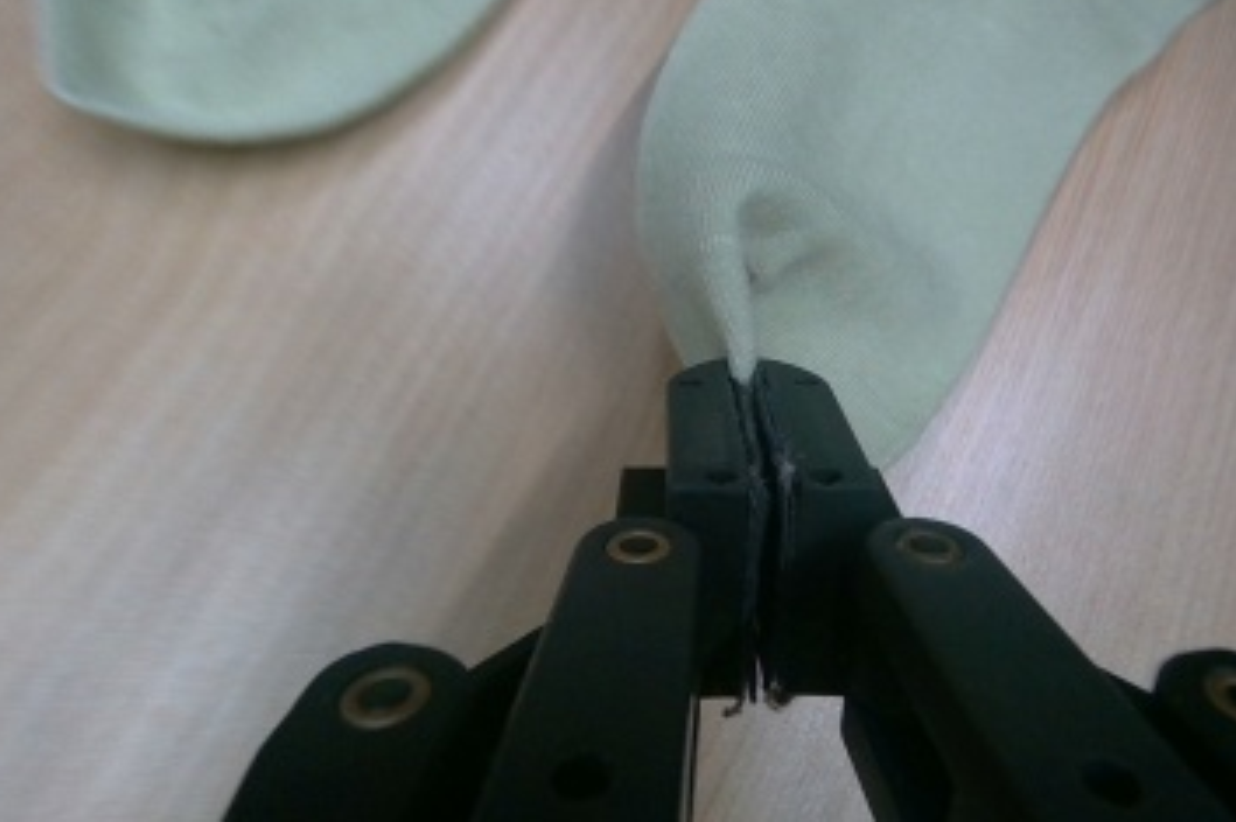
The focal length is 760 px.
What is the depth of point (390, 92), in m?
0.154
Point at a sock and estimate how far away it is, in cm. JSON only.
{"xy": [222, 61], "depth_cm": 15.3}
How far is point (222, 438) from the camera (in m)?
0.132
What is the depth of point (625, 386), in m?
0.140
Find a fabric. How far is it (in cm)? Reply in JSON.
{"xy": [873, 110], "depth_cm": 15.0}
